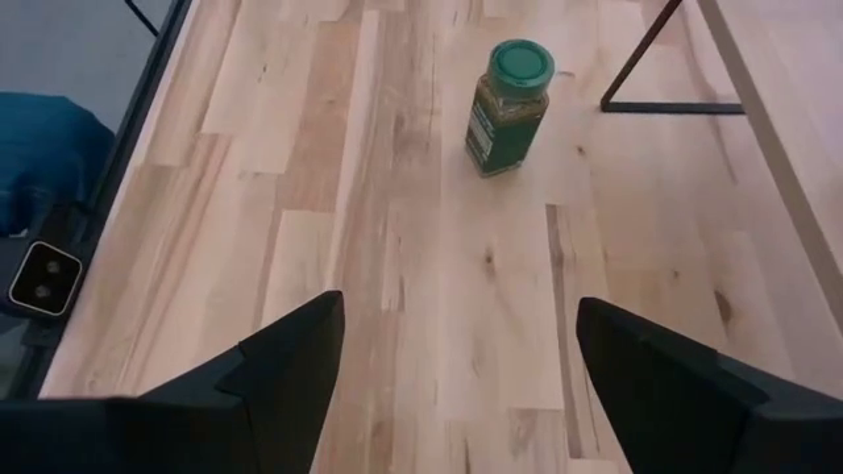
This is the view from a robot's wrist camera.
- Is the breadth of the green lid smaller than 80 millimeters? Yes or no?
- yes
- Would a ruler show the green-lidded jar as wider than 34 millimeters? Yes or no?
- yes
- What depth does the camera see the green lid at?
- The camera is 287 millimeters from the green lid.
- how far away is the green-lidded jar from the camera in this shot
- The depth is 295 millimeters.
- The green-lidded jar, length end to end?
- Roughly 111 millimeters at its longest.
